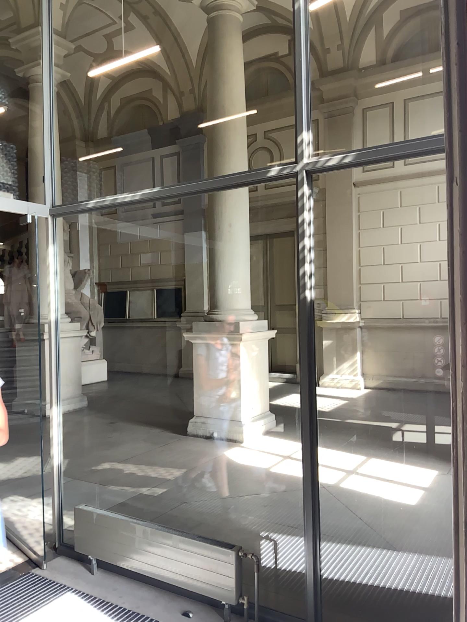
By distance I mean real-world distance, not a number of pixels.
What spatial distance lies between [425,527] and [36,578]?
262cm

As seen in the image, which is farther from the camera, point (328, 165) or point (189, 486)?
point (189, 486)

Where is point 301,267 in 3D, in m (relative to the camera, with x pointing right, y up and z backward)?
(0.33, 0.18, -2.48)

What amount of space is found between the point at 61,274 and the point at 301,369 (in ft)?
6.51

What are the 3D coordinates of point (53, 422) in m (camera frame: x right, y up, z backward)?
(-1.23, -0.81, -3.56)

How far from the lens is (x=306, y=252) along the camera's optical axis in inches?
98.1

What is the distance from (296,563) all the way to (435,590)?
2.68 ft

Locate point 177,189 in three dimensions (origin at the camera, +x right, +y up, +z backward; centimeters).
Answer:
(-31, 66, -297)

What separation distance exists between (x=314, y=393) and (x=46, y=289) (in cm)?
206

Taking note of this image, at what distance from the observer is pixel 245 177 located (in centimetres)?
274

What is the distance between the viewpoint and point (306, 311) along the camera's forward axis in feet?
8.23

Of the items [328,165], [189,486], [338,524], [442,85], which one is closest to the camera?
[442,85]

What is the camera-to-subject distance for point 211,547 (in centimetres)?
277

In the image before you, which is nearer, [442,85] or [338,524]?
[442,85]

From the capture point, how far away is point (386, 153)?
236 cm

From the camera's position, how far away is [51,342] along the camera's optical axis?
11.6 ft

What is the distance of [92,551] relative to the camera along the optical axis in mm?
3266

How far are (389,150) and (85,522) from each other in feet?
9.15

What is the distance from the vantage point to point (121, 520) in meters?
3.08

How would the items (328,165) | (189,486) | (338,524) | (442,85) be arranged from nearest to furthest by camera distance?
(442,85)
(328,165)
(338,524)
(189,486)

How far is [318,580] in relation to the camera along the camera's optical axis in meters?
2.67

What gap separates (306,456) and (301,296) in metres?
0.80
